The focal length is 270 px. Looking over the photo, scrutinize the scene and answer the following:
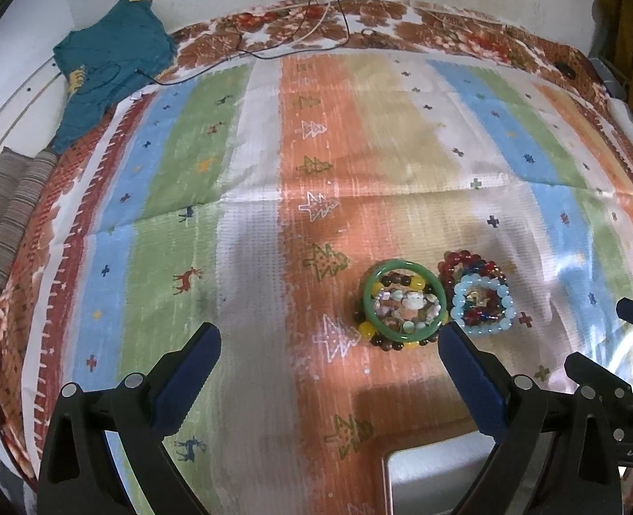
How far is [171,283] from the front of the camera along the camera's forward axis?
0.242 metres

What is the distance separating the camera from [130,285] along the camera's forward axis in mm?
244

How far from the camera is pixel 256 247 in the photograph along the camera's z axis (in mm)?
253

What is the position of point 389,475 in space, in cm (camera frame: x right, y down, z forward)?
(4.1, 12.8, 11.6)

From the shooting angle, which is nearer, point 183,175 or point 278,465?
point 278,465

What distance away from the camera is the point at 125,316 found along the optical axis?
0.748 feet

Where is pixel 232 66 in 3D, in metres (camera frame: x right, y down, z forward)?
(-0.185, -0.406, 0.452)

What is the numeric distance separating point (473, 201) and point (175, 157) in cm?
39.2

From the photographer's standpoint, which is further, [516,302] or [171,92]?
[171,92]

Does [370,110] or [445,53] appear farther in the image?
[445,53]

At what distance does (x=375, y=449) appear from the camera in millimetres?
170

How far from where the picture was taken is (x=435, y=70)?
41.6cm

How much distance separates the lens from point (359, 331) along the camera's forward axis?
8.45 inches

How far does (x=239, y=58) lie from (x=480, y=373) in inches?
26.30

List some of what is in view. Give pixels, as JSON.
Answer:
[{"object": "folded striped cloth", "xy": [9, 214]}, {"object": "teal garment", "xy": [110, 67]}, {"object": "silver metal tin", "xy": [452, 488]}, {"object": "light blue bead bracelet", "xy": [483, 308]}, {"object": "green bangle", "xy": [405, 302]}]

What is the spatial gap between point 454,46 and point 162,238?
2.631 ft

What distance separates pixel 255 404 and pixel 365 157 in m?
0.282

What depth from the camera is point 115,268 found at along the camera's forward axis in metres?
0.256
